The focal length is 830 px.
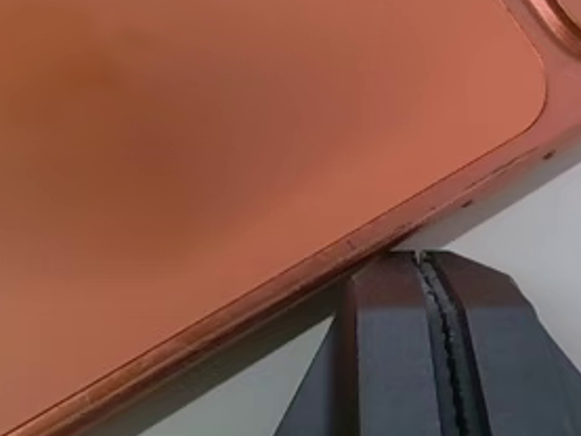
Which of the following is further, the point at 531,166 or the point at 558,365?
the point at 531,166

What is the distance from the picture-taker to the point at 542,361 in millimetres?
69

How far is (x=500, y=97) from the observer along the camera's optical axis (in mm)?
98

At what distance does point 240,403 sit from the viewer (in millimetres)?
92

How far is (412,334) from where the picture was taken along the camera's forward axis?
72 millimetres

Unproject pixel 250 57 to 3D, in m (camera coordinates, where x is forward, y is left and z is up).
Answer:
(0.097, 0.005, 0.019)

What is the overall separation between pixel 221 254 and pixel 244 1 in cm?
3.1

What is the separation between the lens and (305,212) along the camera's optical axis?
92 mm

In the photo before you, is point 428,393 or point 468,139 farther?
point 468,139

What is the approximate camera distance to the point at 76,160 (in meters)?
0.091

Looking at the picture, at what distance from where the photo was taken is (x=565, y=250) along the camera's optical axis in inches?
4.12

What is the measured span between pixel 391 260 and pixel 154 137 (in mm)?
29

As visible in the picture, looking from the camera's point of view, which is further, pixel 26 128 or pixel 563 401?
pixel 26 128

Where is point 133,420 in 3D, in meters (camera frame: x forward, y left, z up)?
(0.090, 0.017, -0.022)

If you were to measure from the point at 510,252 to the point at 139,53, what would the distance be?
5.1 centimetres

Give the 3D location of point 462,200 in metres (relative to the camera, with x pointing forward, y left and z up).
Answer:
(0.096, -0.020, 0.002)

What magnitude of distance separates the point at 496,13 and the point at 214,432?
0.060 metres

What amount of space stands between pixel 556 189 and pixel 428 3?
0.029 metres

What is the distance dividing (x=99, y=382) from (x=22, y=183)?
0.023 metres

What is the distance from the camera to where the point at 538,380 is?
67mm

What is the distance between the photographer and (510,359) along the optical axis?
0.226 ft
